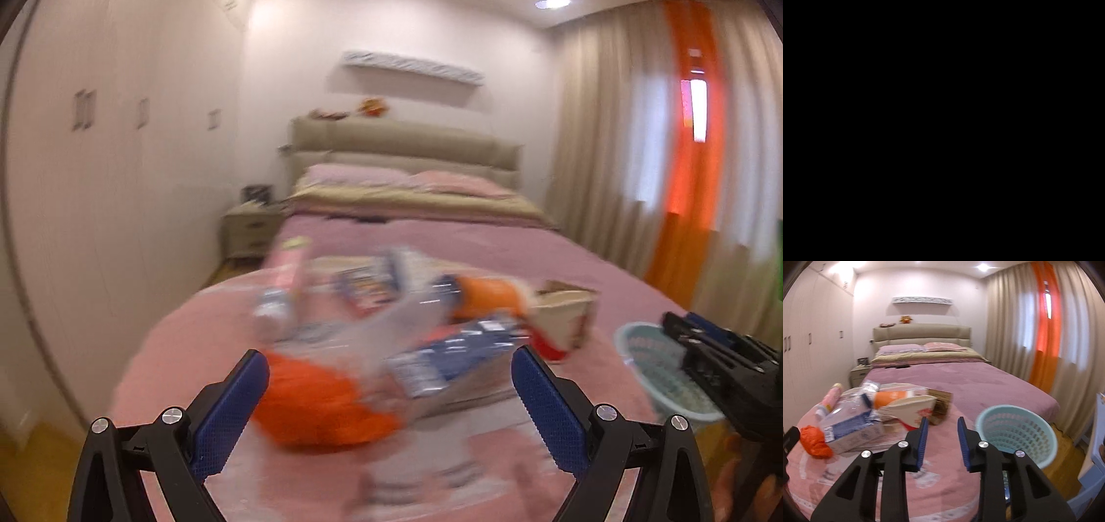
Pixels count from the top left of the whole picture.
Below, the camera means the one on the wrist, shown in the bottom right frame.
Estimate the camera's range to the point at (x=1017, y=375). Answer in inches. 72.9 in
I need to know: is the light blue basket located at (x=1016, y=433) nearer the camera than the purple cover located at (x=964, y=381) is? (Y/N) Y
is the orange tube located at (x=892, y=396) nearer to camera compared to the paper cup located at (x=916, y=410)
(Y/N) N
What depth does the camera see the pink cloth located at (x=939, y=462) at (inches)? 7.6 in
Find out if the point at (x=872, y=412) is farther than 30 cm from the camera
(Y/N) N
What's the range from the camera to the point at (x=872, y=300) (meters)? 1.558 m
